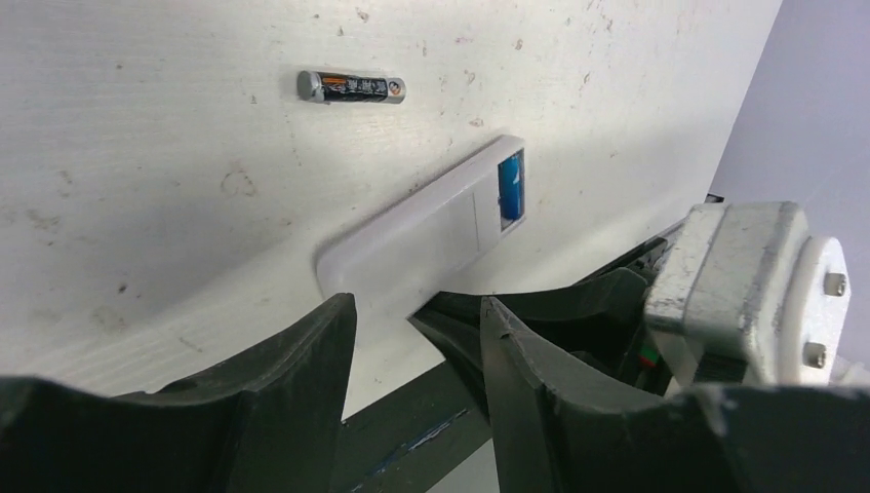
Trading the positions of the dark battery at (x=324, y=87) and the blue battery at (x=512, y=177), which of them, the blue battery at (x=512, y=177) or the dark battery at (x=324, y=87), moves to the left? The blue battery.
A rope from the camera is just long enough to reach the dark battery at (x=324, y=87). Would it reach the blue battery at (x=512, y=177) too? No.
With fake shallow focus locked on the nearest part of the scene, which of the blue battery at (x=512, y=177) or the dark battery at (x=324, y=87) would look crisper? The dark battery.
